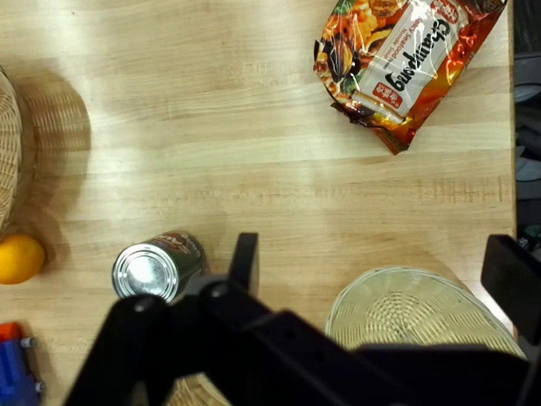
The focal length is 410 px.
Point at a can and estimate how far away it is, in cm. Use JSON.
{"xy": [157, 265], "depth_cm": 38.7}
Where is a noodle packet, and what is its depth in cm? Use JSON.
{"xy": [398, 45], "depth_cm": 37.1}
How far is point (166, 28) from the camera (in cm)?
44.0
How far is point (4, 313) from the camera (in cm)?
50.4
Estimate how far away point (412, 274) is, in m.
0.39
